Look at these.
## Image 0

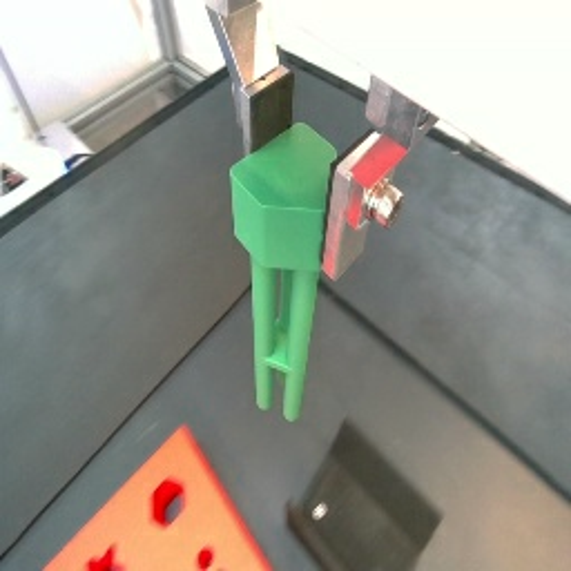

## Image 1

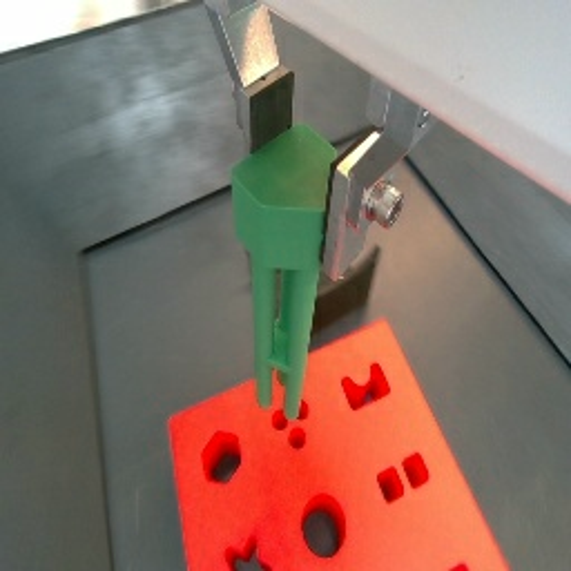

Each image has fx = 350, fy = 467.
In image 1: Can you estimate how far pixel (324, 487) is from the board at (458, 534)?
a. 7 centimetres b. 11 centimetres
b
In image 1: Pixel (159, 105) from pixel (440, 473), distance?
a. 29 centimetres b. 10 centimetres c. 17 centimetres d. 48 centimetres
d
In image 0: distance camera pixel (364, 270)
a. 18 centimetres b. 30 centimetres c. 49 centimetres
c
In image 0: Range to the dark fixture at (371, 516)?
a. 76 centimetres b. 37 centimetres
b
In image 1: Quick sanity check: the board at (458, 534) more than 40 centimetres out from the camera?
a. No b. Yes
a
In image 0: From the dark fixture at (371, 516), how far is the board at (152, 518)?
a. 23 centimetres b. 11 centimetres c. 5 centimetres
a
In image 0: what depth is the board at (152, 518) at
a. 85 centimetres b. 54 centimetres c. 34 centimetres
c
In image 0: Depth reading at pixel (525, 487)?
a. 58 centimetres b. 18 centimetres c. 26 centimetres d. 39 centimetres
d
